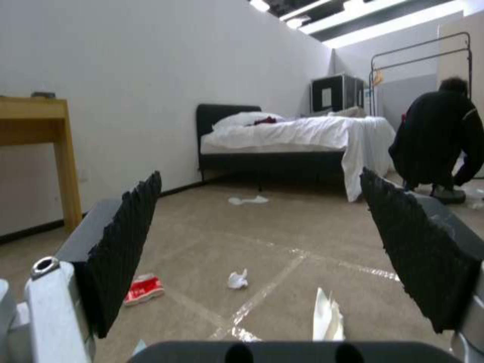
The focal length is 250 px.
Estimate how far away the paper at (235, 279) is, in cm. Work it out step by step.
Actual size ≈ 8.4 cm
Edge pixels: (227, 282), (246, 277)
Size in the image = √((246 − 227)² + (282 − 277)²) = 20 px
Distance = focal length × actual size ÷ size in the image = 250 × 8.4 ÷ 20 = 105.0 cm
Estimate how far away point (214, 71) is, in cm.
351.2
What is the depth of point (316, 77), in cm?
604.8
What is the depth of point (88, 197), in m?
2.320
